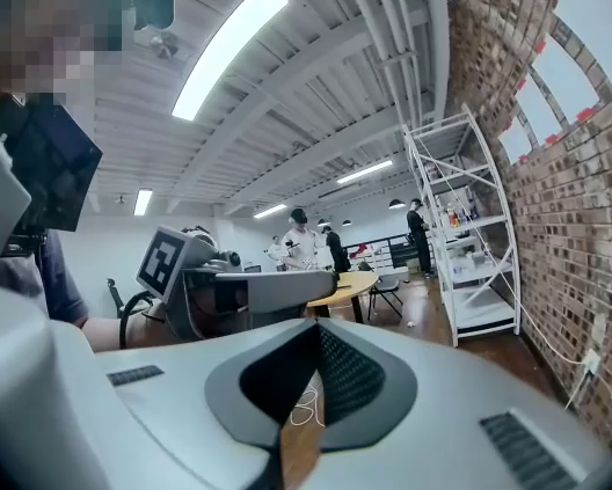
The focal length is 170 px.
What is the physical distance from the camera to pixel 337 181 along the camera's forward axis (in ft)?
10.92

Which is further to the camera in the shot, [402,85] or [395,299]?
[395,299]

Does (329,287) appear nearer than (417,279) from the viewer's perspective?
Yes

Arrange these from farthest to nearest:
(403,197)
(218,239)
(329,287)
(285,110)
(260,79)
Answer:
(218,239) → (403,197) → (285,110) → (260,79) → (329,287)

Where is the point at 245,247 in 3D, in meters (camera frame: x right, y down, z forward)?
(-1.718, 0.080, 4.839)

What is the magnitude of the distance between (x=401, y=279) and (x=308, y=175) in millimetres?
2967

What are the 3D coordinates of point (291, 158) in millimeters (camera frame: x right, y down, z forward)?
(-292, -1645, 3069)

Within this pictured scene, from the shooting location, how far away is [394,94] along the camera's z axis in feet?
4.34

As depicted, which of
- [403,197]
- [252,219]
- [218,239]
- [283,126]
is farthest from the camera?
[252,219]

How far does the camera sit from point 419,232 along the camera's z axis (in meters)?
2.76

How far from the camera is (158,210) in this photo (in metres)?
3.35

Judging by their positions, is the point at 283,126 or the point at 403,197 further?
the point at 403,197

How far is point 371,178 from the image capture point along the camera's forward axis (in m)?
3.80

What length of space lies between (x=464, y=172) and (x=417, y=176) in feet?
2.98

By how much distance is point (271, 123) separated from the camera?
81.28 inches

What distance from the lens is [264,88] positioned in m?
1.33

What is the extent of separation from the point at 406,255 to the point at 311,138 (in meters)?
3.15

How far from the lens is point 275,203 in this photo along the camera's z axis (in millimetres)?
4514

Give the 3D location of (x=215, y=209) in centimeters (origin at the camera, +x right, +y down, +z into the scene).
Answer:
(-249.0, -93.9, 443.5)

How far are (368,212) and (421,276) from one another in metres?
1.89

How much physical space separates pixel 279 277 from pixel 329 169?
3859 millimetres

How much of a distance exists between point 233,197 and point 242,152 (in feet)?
6.12

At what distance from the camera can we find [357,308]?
161.3 cm
